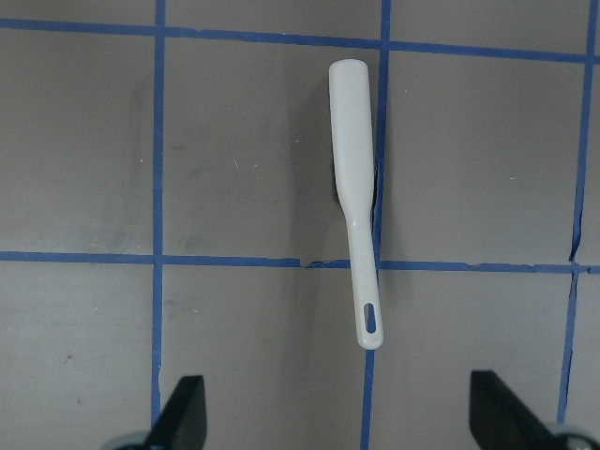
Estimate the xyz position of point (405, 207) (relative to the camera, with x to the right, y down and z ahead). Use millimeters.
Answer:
(116, -21, 483)

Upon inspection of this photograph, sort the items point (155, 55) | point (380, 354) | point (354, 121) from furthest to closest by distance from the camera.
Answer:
point (380, 354) → point (155, 55) → point (354, 121)

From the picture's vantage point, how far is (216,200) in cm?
46.7

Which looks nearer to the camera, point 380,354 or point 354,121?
point 354,121

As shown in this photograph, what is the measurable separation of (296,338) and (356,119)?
0.811 feet

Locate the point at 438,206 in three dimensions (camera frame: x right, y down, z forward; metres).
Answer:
(0.153, -0.022, 0.486)

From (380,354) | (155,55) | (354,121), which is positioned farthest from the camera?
(380,354)

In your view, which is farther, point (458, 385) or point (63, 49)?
point (458, 385)

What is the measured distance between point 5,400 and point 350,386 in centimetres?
38.1

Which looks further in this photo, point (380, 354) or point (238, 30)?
point (380, 354)

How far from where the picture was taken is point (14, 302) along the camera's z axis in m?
0.462

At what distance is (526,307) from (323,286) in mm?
239

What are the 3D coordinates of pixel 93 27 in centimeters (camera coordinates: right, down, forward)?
(-21.1, -20.2, 44.1)

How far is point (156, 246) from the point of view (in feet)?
1.533

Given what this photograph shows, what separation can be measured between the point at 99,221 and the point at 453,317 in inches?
15.96

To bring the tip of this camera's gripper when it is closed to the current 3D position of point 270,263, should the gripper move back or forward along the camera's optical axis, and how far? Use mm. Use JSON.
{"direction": "forward", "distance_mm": 318}

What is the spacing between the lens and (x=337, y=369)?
0.496 meters

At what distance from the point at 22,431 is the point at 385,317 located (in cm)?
42.2

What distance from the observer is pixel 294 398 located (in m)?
0.496

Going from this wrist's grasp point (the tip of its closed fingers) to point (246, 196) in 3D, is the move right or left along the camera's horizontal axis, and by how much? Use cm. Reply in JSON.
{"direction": "left", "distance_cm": 7.2}

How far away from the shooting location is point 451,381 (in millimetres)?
508

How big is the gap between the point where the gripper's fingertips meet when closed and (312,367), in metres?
0.349

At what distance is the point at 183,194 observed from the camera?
464 mm

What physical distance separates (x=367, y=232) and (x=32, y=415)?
41.6 cm

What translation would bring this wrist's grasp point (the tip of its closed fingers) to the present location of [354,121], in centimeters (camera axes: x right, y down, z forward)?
(3.9, -15.9, 25.7)

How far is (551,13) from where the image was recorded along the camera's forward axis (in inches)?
18.60

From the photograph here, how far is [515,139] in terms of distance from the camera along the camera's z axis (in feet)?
1.588
